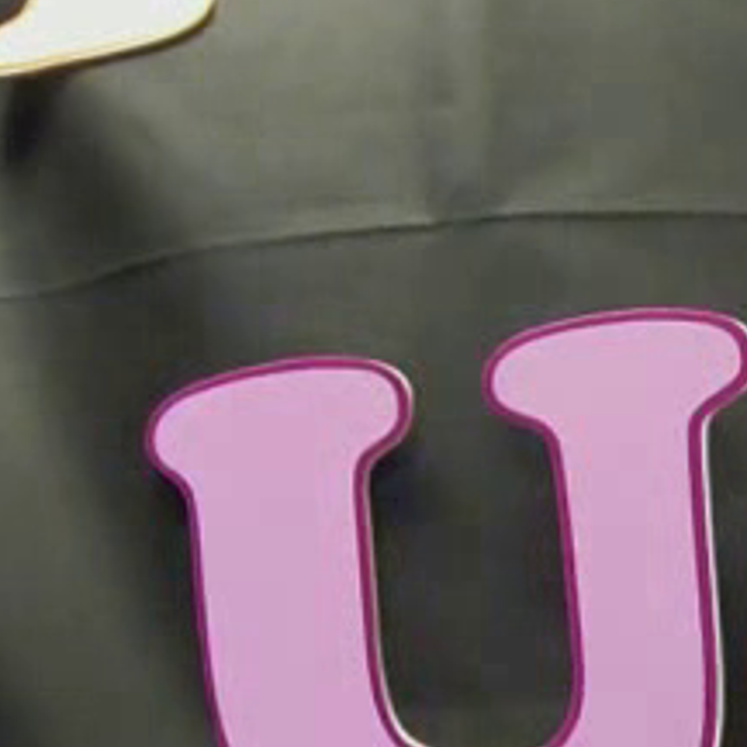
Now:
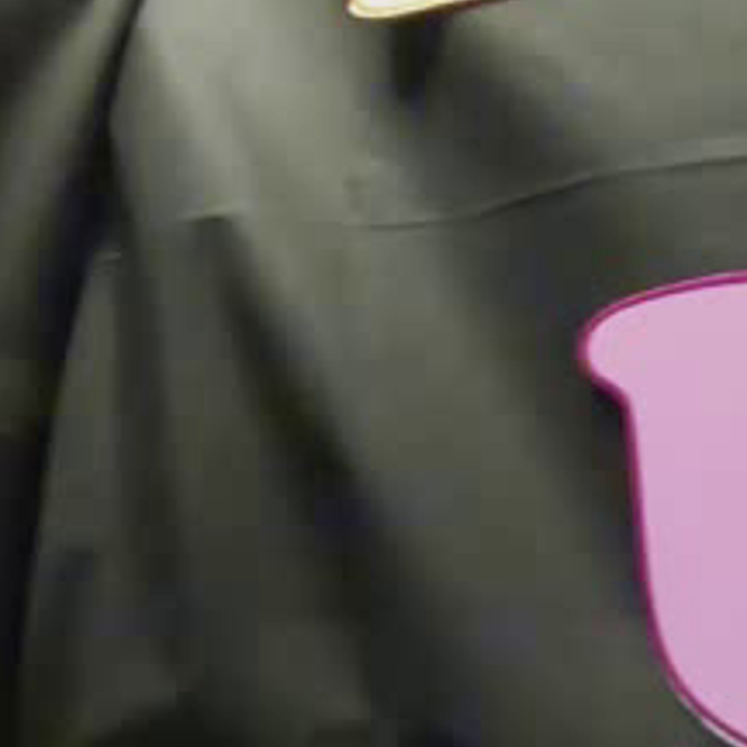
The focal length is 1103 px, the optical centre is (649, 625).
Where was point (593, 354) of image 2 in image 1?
[159, 442]
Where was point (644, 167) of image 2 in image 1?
[227, 242]
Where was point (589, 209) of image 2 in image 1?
[169, 286]
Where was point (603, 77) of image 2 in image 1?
[200, 145]
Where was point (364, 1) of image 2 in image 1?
out of view
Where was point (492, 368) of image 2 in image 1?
[62, 454]
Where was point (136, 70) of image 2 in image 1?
out of view
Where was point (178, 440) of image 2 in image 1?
out of view
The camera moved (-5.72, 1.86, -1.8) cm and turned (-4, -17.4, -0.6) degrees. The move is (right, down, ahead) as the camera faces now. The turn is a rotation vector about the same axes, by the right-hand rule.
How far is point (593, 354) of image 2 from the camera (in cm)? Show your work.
Match in image 1: (159, 442)
Lens distortion: too large to triangulate
Depth ≈ 60.7 cm
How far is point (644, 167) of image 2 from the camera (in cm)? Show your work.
Match in image 1: (227, 242)
Lens distortion: too large to triangulate
Depth ≈ 59.5 cm
